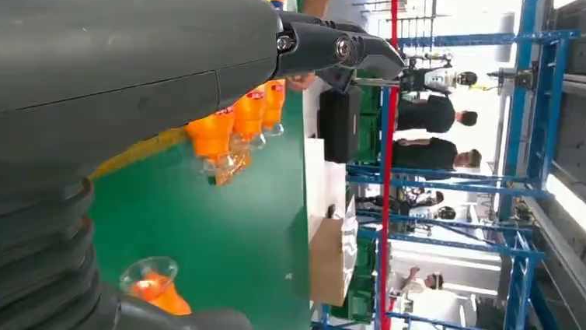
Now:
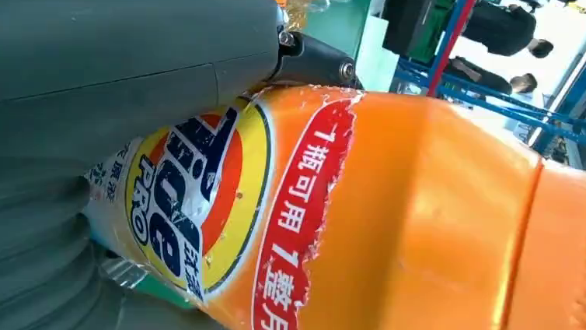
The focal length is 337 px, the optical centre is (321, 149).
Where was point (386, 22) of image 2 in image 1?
[322, 140]
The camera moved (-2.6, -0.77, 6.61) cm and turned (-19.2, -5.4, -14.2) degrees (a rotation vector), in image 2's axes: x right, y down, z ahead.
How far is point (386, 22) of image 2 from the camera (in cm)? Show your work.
Same point in image 1: (322, 140)
Lens distortion: small
Without the rotation = (322, 140) rotated by (19.2, 5.4, 14.2) degrees = (372, 27)
Parallax in x = 372 - 386 = -14 px
Pixels from centre = 372 - 321 = 51 px
Depth = (focal length * move right - pixels from centre * move ahead) / parallax = (337 * (-2.6) - 51 * 6.61) / (-14) = (-876.2 - 337.11) / (-14) = -1213.31 / (-14) = 86.7 cm
